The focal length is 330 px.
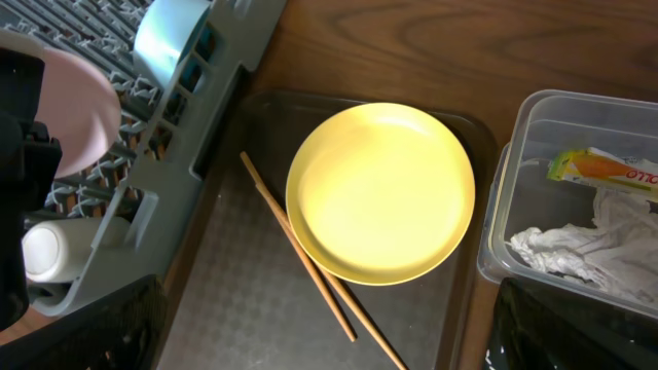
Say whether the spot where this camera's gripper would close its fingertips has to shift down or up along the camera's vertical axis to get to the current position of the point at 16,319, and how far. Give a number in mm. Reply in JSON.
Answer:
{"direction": "down", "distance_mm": 39}

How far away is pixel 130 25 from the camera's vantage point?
0.497 meters

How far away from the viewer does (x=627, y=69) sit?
0.323 m

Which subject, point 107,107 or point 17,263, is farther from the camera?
point 107,107

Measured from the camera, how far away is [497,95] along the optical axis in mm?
348

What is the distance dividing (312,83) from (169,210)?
8.66 inches

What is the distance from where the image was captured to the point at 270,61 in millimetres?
433

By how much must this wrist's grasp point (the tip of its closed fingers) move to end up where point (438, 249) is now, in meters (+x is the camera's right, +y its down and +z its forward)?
(0.107, 0.028, 0.221)

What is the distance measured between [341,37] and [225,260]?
30.2 centimetres

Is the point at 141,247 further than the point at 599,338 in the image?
Yes

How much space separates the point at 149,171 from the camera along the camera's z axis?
32.8cm

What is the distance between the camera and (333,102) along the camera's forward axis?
388 mm

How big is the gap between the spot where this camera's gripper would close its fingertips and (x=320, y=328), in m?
0.253

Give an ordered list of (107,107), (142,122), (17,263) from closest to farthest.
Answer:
1. (17,263)
2. (107,107)
3. (142,122)

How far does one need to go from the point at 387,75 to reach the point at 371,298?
0.246 m

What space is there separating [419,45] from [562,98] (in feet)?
0.624

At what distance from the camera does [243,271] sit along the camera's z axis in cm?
36.0

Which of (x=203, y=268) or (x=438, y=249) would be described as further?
(x=203, y=268)

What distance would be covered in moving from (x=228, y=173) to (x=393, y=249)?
209 millimetres

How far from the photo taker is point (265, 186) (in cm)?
38.0

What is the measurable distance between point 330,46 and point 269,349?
35.3 cm

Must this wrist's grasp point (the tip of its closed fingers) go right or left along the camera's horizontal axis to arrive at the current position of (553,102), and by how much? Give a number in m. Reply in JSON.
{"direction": "right", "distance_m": 0.164}

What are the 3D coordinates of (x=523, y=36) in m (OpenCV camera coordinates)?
(0.214, -0.159, 0.358)

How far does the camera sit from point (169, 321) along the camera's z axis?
1.194 ft

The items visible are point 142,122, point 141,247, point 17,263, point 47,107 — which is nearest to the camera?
point 17,263

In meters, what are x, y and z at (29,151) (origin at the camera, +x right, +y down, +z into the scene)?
(-0.198, -0.021, 0.221)

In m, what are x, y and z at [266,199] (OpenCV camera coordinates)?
(-0.066, 0.018, 0.373)
